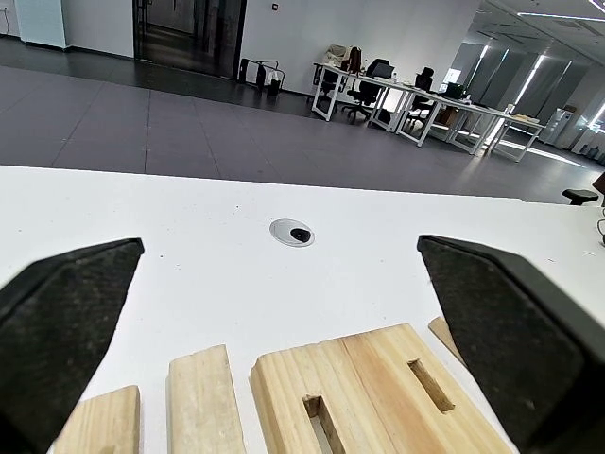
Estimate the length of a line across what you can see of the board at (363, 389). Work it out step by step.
Real size ≈ 14.6 cm
Edges: (252, 389), (460, 389)
Size in the image = 460 - 252 = 208 px
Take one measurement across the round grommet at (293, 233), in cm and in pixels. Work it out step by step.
Real size ≈ 6.1 cm
Edges: (269, 227), (314, 238)
Size in the image = √((314 - 269)² + (238 - 227)²) = 46 px
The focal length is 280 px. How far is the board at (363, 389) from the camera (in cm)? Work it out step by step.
Distance from the camera = focal length × real size / size in the image = 280 × 14.6 / 208 = 19.7 cm
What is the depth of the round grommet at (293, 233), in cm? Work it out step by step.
Distance from the camera = focal length × real size / size in the image = 280 × 6.1 / 46 = 37.1 cm
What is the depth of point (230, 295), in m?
0.264
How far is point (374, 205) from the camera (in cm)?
51.9
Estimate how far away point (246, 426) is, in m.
0.176
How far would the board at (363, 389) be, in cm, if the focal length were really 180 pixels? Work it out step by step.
Distance from the camera = focal length × real size / size in the image = 180 × 14.6 / 208 = 12.6 cm
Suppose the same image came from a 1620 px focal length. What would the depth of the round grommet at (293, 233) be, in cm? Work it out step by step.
Distance from the camera = focal length × real size / size in the image = 1620 × 6.1 / 46 = 214.8 cm
